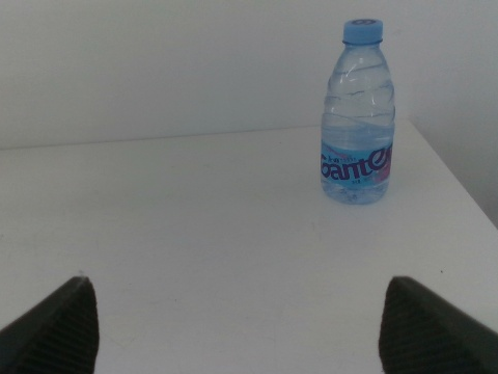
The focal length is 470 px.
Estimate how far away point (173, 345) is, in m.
0.327
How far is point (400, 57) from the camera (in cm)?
57.0
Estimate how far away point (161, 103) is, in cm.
61.8
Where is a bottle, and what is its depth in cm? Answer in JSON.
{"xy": [358, 113], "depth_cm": 40.7}
